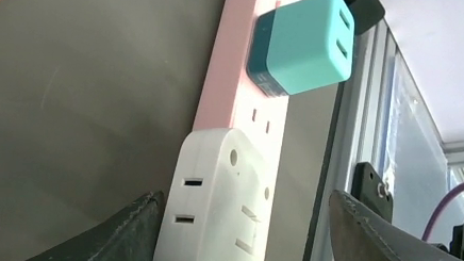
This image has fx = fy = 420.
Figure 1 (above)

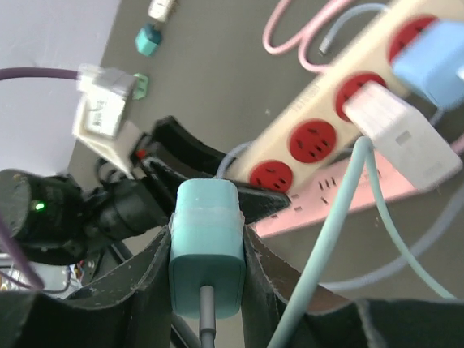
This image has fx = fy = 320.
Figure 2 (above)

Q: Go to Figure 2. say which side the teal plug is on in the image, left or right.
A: left
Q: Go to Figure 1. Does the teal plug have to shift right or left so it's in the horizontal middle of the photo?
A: left
